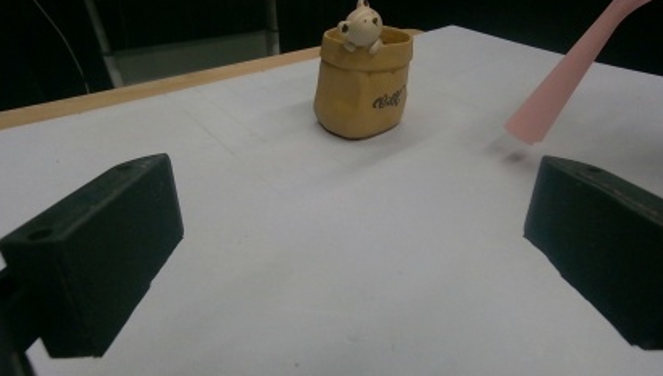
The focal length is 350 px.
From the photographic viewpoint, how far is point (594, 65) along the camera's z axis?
0.49 meters

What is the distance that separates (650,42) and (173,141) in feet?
2.28

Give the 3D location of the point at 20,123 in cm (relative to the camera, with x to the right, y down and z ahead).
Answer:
(-29.7, -6.2, 33.6)

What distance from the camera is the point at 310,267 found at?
19.3cm

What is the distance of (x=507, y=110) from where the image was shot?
36.3 cm

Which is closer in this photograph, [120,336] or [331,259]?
[120,336]

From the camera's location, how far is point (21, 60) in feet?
4.09

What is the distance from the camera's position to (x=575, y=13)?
0.59 metres

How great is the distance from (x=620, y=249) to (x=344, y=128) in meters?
0.24

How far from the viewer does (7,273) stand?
5.4 cm

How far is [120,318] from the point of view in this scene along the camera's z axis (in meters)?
0.07

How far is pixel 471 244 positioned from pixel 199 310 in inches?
6.16

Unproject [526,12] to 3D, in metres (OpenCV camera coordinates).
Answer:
(0.371, -0.335, 0.657)

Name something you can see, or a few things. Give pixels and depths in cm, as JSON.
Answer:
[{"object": "handle", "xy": [550, 99], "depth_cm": 24.8}, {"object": "holder", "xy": [363, 87], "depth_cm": 27.8}]

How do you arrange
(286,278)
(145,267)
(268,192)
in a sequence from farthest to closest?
1. (268,192)
2. (286,278)
3. (145,267)

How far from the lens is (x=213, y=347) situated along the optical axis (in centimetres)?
15.6

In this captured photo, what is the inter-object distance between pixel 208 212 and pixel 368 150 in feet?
0.45

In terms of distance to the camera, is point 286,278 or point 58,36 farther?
point 58,36
